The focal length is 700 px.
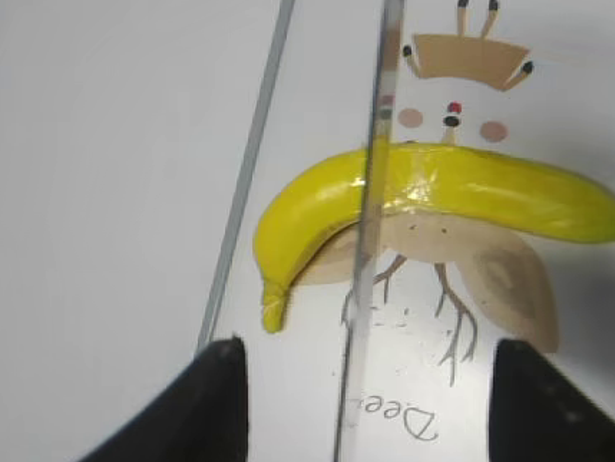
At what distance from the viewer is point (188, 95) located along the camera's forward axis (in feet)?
1.37

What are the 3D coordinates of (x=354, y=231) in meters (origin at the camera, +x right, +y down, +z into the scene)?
(0.025, 0.000, 0.365)

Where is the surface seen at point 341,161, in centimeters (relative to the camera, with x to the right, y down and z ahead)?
(1.7, -3.4, 34.0)

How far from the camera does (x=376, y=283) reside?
0.36 m

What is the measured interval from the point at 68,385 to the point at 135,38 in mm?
210

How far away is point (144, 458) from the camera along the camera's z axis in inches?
3.28

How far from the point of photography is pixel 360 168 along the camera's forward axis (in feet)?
1.09

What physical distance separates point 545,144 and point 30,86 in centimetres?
32.0

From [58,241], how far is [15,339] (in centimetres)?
6.5

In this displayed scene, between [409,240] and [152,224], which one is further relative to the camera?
[152,224]

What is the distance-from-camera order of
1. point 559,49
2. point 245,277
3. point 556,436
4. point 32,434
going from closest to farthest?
point 556,436, point 559,49, point 245,277, point 32,434

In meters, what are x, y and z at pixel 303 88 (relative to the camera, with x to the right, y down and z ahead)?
(-0.002, -0.079, 0.388)

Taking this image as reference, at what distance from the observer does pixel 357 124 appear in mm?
374

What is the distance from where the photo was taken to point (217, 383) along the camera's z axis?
102 millimetres

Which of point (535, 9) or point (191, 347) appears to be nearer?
point (535, 9)

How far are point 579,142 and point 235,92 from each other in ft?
0.63

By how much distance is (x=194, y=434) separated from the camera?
0.299 feet

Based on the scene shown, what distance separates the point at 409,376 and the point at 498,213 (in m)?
0.10

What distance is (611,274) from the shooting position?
0.32 meters

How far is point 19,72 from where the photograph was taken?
46.4 cm

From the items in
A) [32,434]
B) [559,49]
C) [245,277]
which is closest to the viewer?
[559,49]

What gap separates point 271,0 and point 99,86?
121 millimetres
